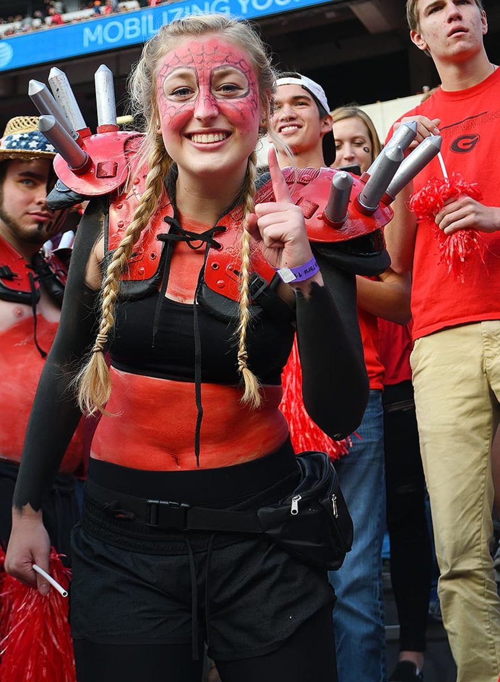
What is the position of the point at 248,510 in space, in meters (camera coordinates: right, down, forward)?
(0.00, 0.35, 1.76)

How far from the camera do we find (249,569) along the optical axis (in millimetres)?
1718

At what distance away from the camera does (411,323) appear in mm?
3750

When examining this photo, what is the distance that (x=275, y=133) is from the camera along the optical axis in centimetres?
207

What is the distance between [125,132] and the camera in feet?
6.86

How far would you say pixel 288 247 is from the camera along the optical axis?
61.1 inches

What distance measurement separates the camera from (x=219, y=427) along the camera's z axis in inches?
70.6

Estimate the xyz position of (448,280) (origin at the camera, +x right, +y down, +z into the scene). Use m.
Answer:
(0.65, -0.20, 2.77)

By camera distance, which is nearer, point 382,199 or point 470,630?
point 382,199

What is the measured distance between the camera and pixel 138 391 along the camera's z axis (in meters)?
1.82

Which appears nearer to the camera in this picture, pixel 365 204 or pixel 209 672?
pixel 365 204

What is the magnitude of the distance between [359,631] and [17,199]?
192 cm

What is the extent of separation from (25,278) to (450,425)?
154 centimetres

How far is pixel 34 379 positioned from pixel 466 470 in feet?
4.72

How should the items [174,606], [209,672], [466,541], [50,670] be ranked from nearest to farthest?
[174,606], [50,670], [466,541], [209,672]

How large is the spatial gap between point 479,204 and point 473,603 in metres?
1.21

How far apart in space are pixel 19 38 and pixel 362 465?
395 inches

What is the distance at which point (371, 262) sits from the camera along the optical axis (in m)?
1.79

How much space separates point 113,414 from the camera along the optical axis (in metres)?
1.86

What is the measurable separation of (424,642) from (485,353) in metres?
1.33

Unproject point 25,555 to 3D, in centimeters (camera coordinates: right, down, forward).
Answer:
(-51, 49, 192)

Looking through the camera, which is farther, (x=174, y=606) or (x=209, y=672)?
(x=209, y=672)

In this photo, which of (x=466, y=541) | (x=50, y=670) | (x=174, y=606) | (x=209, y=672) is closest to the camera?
(x=174, y=606)
